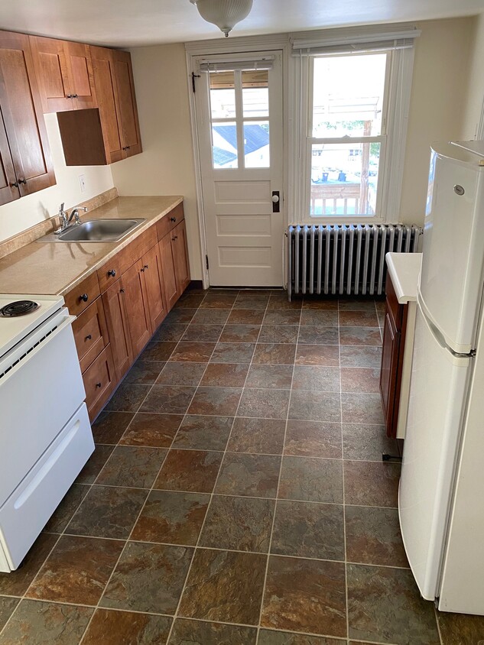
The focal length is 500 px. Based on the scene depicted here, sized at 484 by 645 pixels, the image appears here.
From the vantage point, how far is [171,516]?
225 cm

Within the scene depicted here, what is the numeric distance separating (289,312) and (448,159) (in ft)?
9.38

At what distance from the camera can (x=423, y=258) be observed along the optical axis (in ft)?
5.84

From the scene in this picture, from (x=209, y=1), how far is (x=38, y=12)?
82cm

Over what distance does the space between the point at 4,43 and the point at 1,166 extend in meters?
0.61

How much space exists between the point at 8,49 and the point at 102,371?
1.74 m

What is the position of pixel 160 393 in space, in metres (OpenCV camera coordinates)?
(-0.53, 0.46, 3.23)

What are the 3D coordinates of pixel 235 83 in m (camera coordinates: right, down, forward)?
(-0.06, -1.96, 4.10)

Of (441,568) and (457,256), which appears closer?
(457,256)

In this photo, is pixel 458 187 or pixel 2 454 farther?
pixel 2 454

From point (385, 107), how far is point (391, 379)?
2576mm

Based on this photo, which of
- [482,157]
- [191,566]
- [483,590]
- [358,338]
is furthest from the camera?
[358,338]

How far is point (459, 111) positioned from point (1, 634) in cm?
426

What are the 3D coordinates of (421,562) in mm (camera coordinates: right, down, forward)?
(639, 856, 1777)

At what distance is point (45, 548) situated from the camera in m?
2.13

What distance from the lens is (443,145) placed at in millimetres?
1680

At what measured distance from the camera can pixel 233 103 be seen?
4164mm

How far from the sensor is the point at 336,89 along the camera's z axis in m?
4.00

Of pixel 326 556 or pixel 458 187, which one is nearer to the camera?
pixel 458 187

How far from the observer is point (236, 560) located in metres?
2.02

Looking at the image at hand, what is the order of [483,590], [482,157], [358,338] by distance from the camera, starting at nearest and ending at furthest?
[482,157]
[483,590]
[358,338]

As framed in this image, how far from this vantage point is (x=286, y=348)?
369 centimetres

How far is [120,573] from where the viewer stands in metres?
1.99
